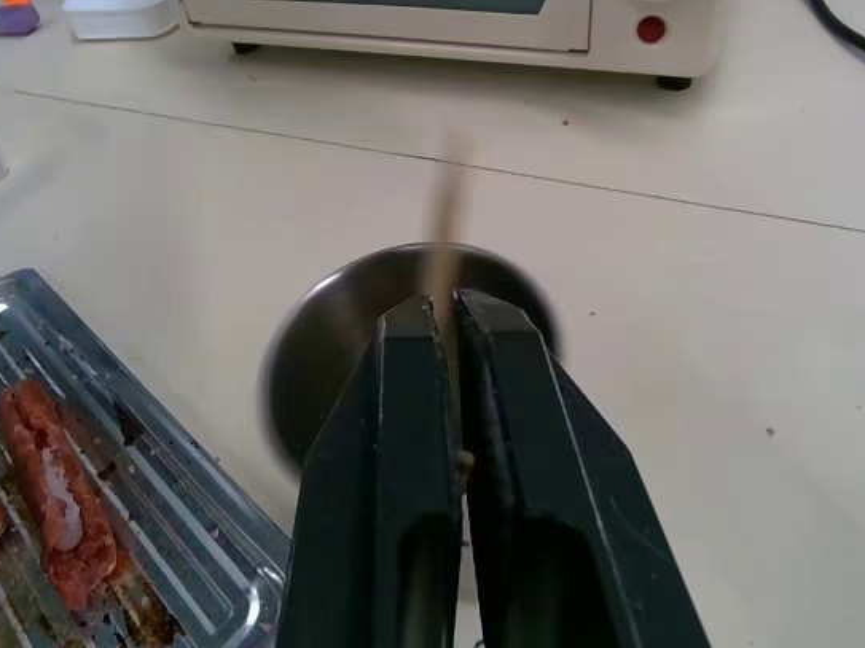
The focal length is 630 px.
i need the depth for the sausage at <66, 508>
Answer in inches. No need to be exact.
8

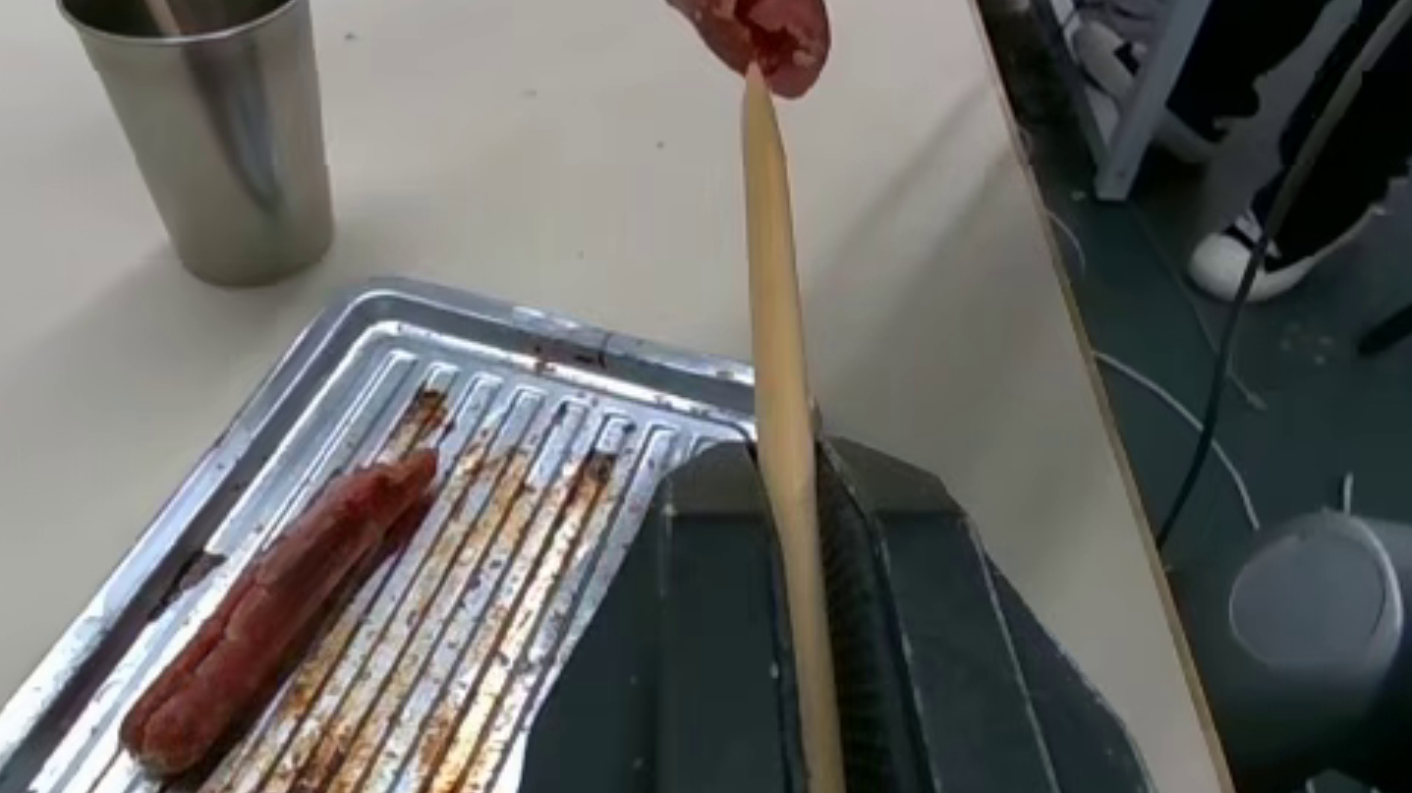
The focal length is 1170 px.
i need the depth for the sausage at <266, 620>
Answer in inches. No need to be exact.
10

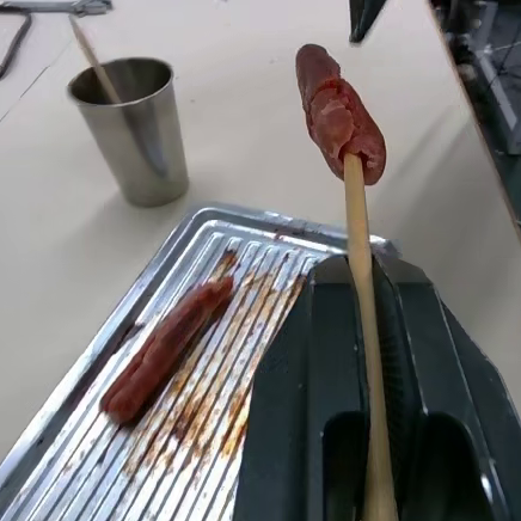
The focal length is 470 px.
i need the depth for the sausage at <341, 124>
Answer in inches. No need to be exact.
5

